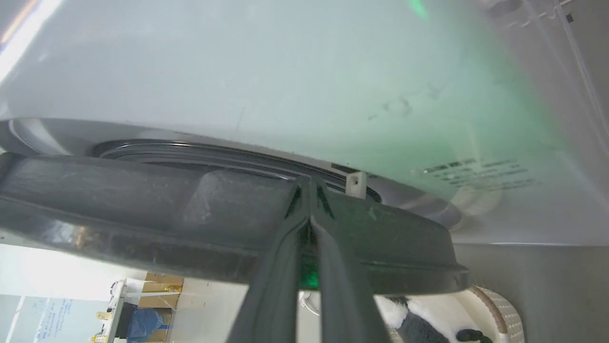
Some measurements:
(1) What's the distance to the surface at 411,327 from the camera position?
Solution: Its depth is about 420 mm.
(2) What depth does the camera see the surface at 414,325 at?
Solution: Looks like 417 mm.
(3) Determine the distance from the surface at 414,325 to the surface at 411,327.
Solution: Straight line: 8 mm.
